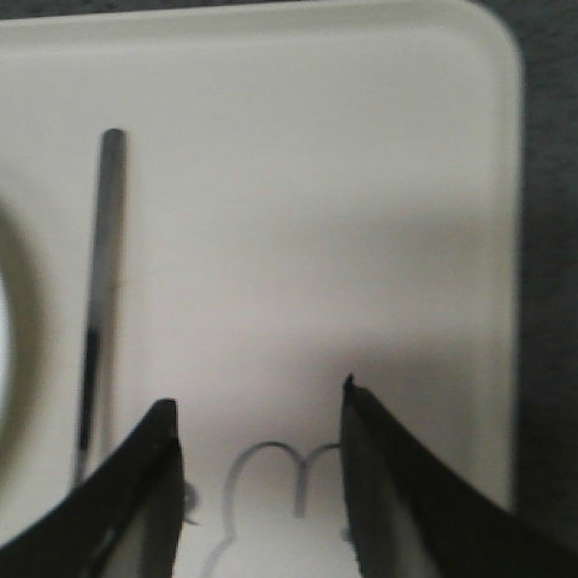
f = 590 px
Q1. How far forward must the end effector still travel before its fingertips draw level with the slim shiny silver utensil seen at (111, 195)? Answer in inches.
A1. 5.0 in

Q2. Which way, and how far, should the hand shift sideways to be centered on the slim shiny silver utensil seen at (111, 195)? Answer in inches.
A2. 2.3 in to the left

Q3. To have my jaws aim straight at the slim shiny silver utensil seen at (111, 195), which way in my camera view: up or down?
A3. Up

